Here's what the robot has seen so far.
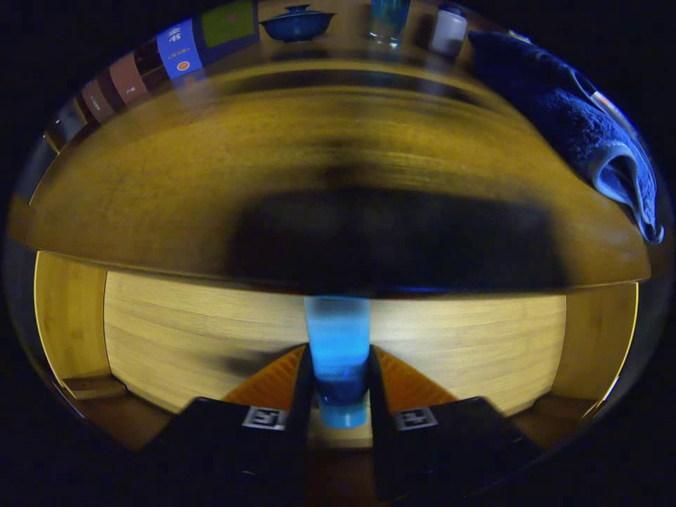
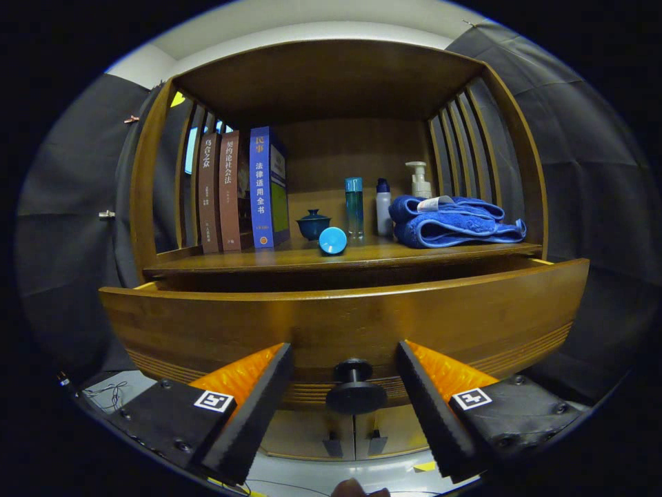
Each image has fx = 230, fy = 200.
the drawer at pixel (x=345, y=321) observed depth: 13.9 cm
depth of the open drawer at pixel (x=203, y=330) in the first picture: 14.0 cm
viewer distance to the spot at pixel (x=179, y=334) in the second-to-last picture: 13.9 cm
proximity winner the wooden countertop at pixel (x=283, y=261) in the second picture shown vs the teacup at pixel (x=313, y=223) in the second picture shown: the wooden countertop
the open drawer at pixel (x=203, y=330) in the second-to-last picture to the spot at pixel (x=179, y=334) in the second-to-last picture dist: 2.6 cm
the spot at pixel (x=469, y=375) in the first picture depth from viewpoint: 13.8 cm
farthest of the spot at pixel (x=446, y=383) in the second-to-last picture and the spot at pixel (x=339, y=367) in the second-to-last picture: the spot at pixel (x=446, y=383) in the second-to-last picture
